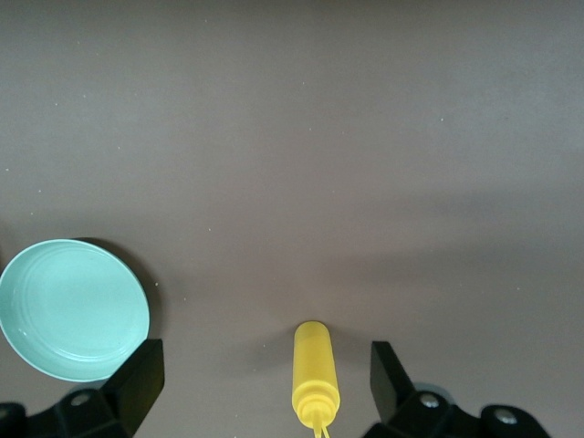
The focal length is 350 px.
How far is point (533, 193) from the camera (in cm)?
44.0
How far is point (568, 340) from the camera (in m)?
0.475
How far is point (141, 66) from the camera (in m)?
0.422
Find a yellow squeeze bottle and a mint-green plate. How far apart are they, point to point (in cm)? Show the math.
Yellow squeeze bottle: pixel (315, 387), depth ≈ 34.4 cm
Mint-green plate: pixel (76, 318), depth ≈ 48.0 cm
Offset in the image plane ≈ 32.1 cm
Depth offset = 48.0 − 34.4 = 13.6 cm
Straight-line distance = √(offset in the image plane² + depth offset²) = √(32.1² + 13.6²) = 34.9 cm
